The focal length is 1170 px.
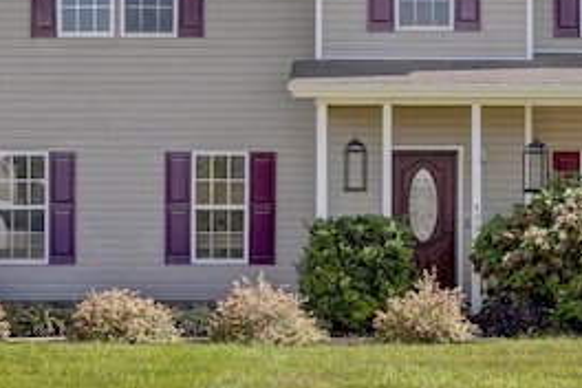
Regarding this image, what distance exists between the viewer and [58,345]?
12.8 meters

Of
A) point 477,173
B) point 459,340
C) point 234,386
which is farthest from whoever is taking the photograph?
point 477,173

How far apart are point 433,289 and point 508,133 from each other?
3.24 metres

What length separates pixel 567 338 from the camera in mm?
13097

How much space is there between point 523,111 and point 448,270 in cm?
246

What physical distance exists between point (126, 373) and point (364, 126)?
682cm

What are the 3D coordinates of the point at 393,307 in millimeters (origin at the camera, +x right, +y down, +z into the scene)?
(1160, 1274, 13417)

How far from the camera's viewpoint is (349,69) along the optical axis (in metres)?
15.7

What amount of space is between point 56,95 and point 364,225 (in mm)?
5052

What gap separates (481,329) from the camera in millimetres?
14039

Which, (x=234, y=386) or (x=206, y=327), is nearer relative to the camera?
(x=234, y=386)

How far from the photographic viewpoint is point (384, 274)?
14.5 m

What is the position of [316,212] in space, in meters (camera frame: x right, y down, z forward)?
(0.34, 0.25, 15.96)

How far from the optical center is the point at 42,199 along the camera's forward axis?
16.9 meters

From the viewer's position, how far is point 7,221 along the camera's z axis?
16876mm

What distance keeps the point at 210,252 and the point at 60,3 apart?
414 centimetres

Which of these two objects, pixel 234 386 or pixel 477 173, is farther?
pixel 477 173

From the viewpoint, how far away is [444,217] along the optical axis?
16534 mm

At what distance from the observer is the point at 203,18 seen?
1658 centimetres

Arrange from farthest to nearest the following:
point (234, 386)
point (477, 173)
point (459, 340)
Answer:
point (477, 173) → point (459, 340) → point (234, 386)

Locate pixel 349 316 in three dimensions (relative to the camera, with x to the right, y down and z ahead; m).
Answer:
(0.71, 1.47, 14.39)

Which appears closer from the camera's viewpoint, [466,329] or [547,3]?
[466,329]

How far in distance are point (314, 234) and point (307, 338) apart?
6.22 ft
